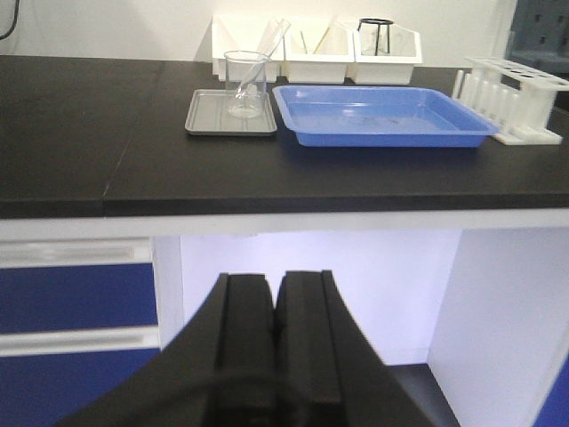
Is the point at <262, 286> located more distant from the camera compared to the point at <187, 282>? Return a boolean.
False
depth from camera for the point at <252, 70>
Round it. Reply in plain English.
Roughly 72 cm.
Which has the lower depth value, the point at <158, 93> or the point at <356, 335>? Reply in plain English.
The point at <356, 335>, I think.
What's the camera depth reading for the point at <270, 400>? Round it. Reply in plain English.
Close to 8 cm.
